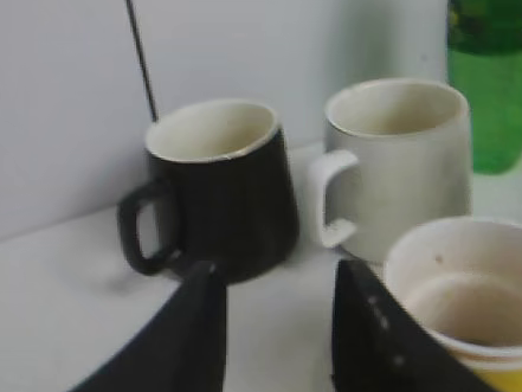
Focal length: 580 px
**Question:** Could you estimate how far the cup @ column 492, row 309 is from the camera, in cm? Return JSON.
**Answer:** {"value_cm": 23.7}

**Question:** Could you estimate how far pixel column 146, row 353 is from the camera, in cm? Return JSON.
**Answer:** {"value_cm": 8.1}

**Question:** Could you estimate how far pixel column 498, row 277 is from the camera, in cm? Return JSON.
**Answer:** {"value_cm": 23.7}

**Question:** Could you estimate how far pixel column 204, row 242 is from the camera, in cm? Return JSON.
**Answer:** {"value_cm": 33.9}

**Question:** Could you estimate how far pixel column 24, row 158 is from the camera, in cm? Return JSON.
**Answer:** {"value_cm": 41.2}

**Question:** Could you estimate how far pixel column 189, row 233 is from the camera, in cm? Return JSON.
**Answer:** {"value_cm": 33.8}

